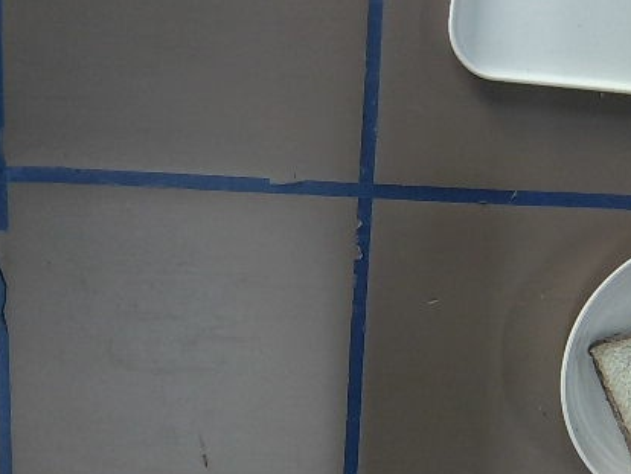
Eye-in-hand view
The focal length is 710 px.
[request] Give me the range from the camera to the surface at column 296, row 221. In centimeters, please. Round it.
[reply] 48
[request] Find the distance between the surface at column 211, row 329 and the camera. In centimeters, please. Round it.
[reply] 49
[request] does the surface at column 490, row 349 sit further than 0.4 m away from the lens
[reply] Yes.
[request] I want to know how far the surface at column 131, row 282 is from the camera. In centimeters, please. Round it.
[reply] 48
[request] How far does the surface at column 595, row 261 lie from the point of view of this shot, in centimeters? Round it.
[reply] 48
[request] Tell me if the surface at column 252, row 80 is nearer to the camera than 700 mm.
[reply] Yes.
